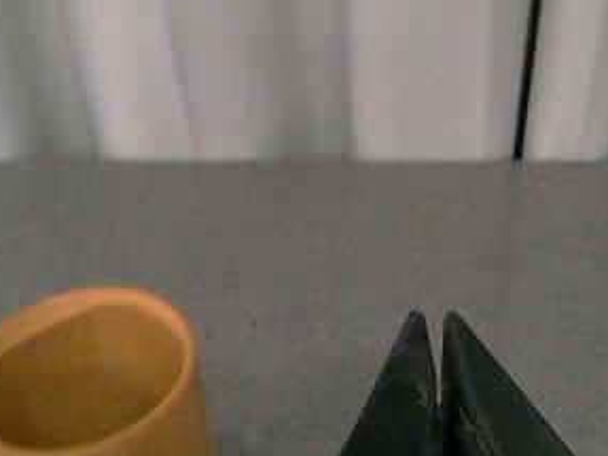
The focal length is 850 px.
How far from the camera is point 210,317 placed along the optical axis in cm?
50.9

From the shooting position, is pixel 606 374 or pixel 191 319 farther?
pixel 191 319

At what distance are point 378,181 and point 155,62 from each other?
18.0cm

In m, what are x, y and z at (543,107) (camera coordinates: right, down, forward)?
(0.176, -0.089, 0.609)

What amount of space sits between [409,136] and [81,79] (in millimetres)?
251

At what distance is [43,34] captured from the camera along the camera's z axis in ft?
2.057

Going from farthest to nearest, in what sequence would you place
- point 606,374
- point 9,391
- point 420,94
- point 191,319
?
point 420,94
point 191,319
point 606,374
point 9,391

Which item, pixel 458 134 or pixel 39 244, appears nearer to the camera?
pixel 39 244

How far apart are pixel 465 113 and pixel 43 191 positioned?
31.1 cm

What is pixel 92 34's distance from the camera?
0.593 meters

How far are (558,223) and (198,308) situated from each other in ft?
0.805

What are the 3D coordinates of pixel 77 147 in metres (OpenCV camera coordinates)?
(-0.181, -0.066, 0.683)

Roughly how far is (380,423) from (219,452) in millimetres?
364

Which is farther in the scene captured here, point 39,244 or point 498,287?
point 39,244

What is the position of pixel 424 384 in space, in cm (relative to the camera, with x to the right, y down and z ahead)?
(1.2, 1.6, 8.6)

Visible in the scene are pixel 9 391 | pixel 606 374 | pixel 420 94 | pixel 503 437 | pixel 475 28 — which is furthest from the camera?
pixel 420 94

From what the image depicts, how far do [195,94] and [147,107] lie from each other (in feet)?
0.130

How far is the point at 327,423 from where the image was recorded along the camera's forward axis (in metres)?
0.443

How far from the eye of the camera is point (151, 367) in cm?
33.6

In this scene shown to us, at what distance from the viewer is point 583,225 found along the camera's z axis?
0.563 metres

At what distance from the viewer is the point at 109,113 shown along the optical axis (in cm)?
63.4

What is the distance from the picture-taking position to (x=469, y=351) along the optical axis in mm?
91

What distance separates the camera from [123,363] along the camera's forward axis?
0.335 m
